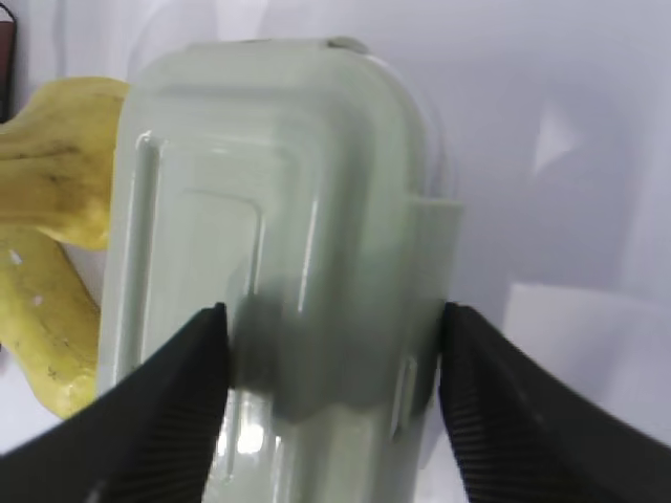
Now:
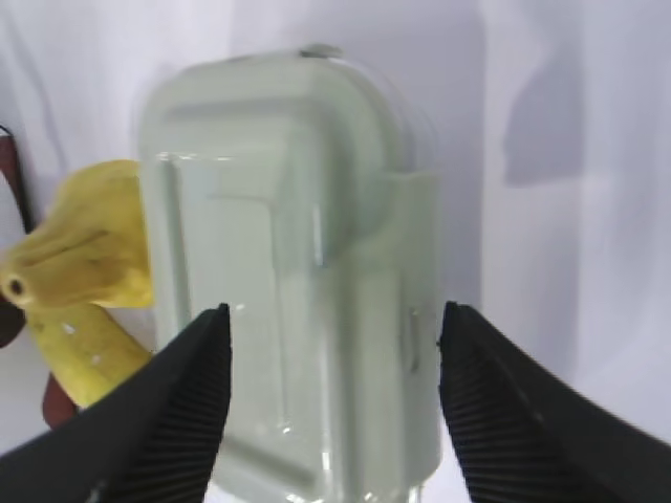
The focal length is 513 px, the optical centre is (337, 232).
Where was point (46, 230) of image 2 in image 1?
[6, 130]
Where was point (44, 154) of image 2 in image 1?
[40, 52]
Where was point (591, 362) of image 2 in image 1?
hidden
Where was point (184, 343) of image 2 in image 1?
on the gripper
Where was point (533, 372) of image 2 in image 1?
on the gripper
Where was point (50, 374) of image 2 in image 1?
out of view
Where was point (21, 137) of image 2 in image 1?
[21, 28]
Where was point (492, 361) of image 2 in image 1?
on the gripper
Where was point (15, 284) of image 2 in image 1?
out of view
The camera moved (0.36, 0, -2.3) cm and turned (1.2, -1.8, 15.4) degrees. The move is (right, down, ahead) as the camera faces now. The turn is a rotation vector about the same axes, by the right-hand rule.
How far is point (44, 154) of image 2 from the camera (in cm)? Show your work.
Match in image 1: (40, 52)
Lens distortion: small
Without the rotation = (40, 52) rotated by (-1.2, 1.8, -15.4) degrees = (28, 148)
Shift in x = 28 - 44 = -16 px
Pixels from centre = 28 - 337 = -309 px
Depth = (focal length * move right - pixels from centre * move ahead) / shift = (513 * 0.36 - (-309) * (-2.3)) / (-16) = (184.68 - 710.7) / (-16) = -526.02 / (-16) = 32.9 cm
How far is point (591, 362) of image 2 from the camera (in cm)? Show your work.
Match in image 1: hidden, so can't triangulate
Depth ~ 15.4 cm
